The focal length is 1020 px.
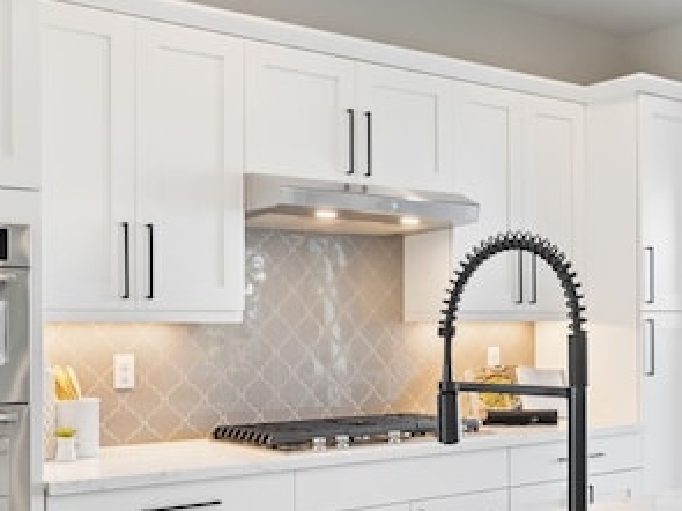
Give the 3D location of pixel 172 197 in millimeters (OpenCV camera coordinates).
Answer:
(-525, -177, 3285)

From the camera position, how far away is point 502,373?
4277mm

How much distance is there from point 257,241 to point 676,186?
181 centimetres

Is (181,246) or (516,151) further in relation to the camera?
(516,151)

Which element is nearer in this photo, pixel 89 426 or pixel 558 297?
pixel 89 426

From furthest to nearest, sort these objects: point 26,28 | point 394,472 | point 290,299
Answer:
point 290,299 → point 394,472 → point 26,28

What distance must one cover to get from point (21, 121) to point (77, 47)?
0.46 metres

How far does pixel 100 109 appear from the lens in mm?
3171

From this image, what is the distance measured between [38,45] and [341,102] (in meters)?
1.17

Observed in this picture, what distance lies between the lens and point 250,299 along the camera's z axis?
382 cm

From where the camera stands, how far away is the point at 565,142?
4330mm

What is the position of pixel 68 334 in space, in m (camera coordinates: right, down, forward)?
(-0.89, 0.26, 3.40)

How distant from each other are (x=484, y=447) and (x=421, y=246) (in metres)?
0.93

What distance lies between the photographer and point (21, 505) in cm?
266

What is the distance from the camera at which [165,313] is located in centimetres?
324

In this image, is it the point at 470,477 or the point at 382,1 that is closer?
the point at 470,477

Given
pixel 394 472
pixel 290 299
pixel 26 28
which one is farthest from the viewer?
pixel 290 299

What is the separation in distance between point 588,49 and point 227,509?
298 centimetres

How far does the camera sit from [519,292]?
4150mm

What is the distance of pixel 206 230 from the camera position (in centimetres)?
334

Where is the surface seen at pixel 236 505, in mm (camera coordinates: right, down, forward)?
(-306, 737, 2990)

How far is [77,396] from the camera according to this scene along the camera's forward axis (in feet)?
10.7

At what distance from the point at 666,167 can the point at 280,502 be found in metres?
2.26
